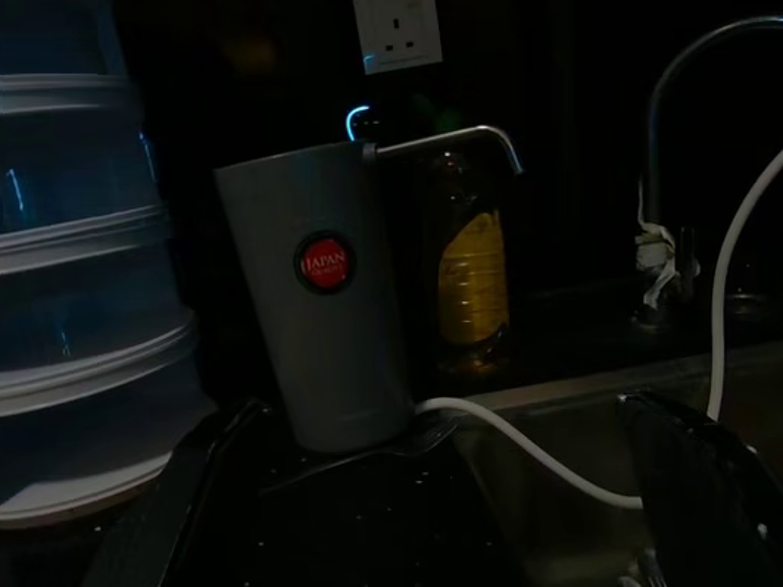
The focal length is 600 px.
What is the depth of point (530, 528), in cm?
60.1
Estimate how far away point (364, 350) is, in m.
0.470
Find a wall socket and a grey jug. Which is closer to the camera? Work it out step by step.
Wall socket: pixel (398, 18), depth ≈ 59.9 cm
Grey jug: pixel (302, 208), depth ≈ 43.2 cm
Comparison: 43.2 < 59.9
Closer: grey jug
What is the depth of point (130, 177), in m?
0.544
